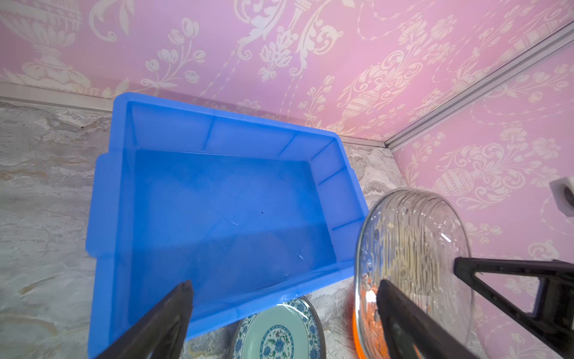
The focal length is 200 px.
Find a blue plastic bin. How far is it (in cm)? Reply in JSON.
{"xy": [228, 199], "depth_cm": 33.3}
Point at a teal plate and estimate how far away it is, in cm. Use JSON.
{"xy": [279, 333], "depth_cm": 29.5}
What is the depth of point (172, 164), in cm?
31.2
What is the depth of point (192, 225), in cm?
28.8
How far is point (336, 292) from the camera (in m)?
0.375
